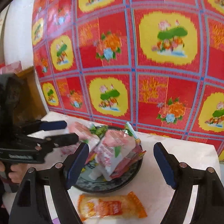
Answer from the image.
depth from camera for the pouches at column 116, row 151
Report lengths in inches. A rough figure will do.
6
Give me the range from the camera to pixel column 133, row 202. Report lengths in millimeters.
116
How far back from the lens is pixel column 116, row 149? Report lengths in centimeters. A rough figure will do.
15
